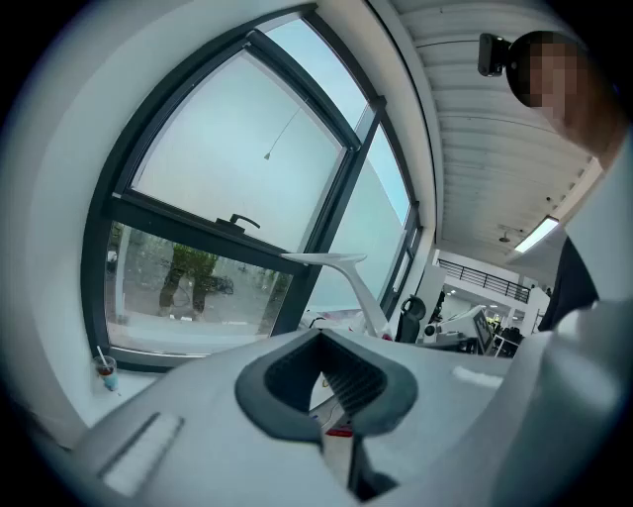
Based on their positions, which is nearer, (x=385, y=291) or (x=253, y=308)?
(x=253, y=308)

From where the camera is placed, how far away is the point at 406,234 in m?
2.084

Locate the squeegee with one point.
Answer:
(331, 262)

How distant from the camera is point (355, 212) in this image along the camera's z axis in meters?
1.099

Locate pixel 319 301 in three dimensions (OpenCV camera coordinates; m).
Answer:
(0.011, 0.361, 1.112)

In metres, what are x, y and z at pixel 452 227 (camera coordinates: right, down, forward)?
(2.919, -0.597, 2.580)

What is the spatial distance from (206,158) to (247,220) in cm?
28.8

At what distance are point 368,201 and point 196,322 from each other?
142.1 centimetres

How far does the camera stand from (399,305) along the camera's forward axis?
8.920 feet

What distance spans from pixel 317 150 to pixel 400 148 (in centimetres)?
123.8

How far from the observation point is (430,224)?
252.6 centimetres

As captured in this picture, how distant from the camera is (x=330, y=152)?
2.572 feet

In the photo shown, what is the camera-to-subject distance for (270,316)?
84.6cm

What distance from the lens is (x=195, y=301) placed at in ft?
1.763

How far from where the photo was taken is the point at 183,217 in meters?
0.376

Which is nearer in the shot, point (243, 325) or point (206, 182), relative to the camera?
point (206, 182)

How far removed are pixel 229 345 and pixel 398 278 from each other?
2.595 meters

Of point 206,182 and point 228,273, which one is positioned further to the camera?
point 228,273
